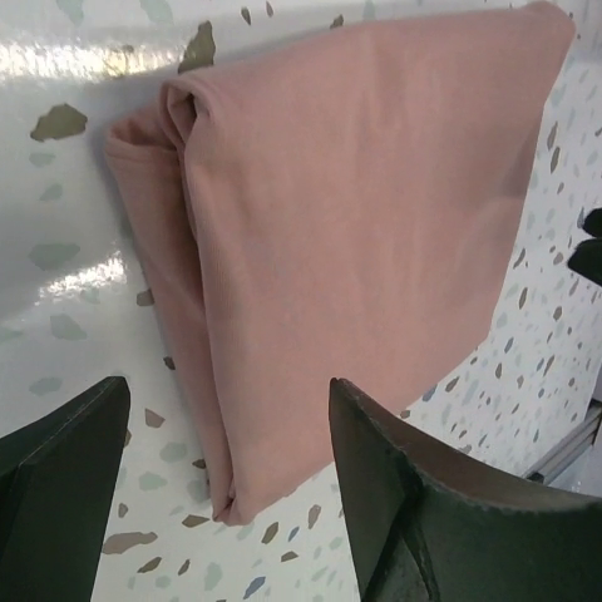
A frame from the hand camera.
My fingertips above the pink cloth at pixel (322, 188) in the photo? no
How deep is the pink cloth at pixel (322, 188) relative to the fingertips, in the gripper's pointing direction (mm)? approximately 85 mm
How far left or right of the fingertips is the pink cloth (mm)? right 36 mm
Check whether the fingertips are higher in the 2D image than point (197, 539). yes
